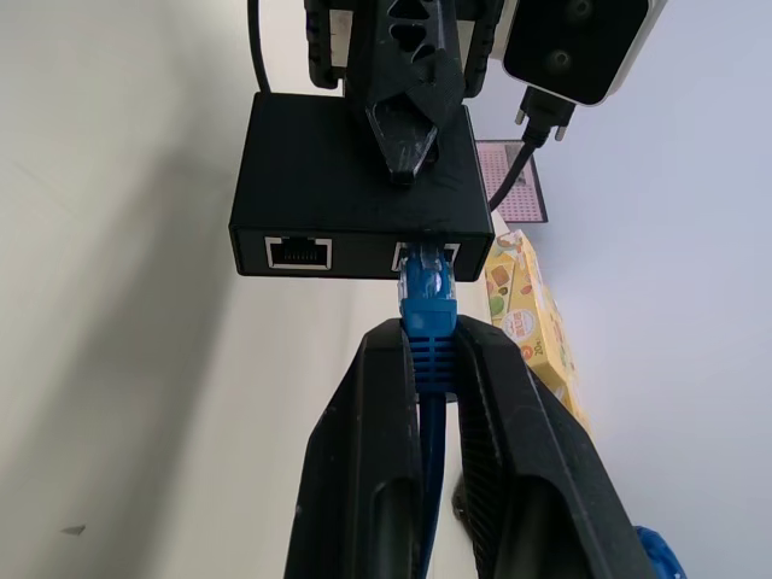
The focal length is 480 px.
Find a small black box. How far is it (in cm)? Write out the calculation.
Position in the image: (320, 211)
Edge pixels: (238, 184), (482, 190)
Size in the image = √((482 − 238)² + (190 − 184)²) = 244 px
Physical size ≈ 5.4 cm
Depth = focal length × physical size / size in the image = 480 × 5.4 / 244 = 10.6 cm
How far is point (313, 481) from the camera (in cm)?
6.4
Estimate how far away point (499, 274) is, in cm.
68.2
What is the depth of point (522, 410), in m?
0.066
